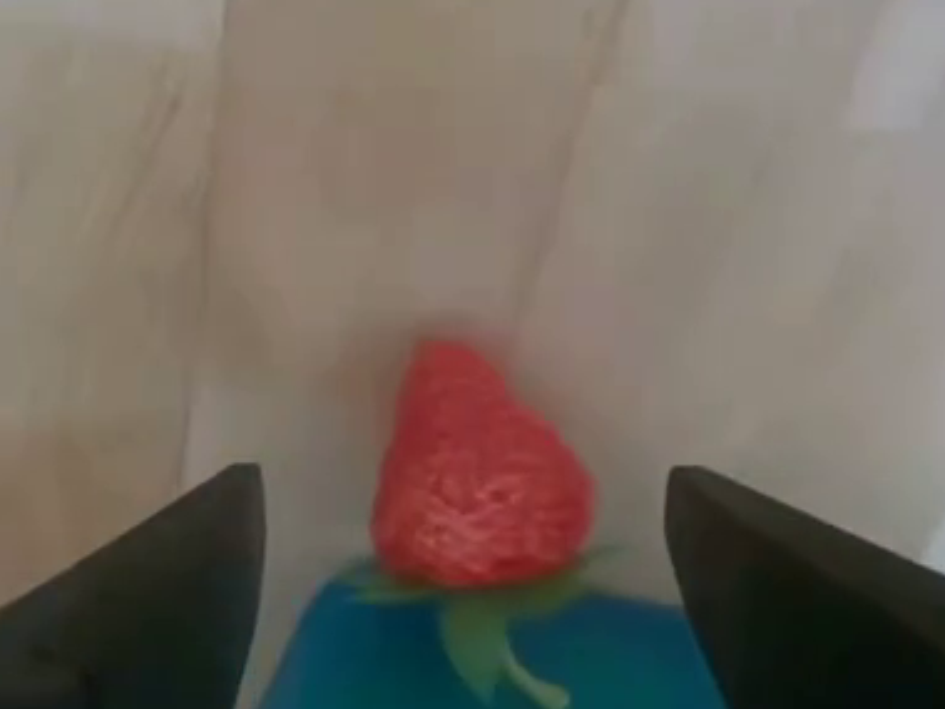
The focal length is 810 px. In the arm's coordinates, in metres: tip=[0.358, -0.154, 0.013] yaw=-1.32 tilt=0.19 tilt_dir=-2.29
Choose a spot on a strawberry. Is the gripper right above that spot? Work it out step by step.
Strawberry: pixel (478, 488)
Where the gripper would land: (441, 471)
Error right in the image ≈ 0.006 m
Error up in the image ≈ -0.002 m
Image right, in the arm's axes = (cos(yaw), sin(yaw)) = (cos(-1.32), sin(-1.32)) = (0.248, -0.969)
Image up, in the arm's axes = (-sin(yaw), cos(yaw)) = (0.969, 0.248)
Move = error right · image right + error up · image up = 0.006 · (0.248, -0.969) + (-0.002) · (0.969, 0.248) = (0.000, -0.006) m
Target = tip + move = (0.358, -0.154) + (0.000, -0.006) = (0.358, -0.160) m
Length of the move = √(0.000² + (-0.006)²) = 0.006 m
Lined up (within 0.02 m)? 0.006 < 0.02, so yes
